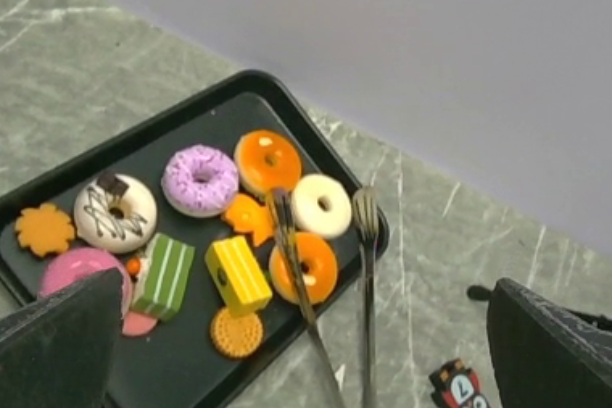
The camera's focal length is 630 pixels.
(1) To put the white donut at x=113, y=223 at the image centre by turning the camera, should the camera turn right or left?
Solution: left
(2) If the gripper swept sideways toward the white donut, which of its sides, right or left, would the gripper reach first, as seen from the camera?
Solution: right
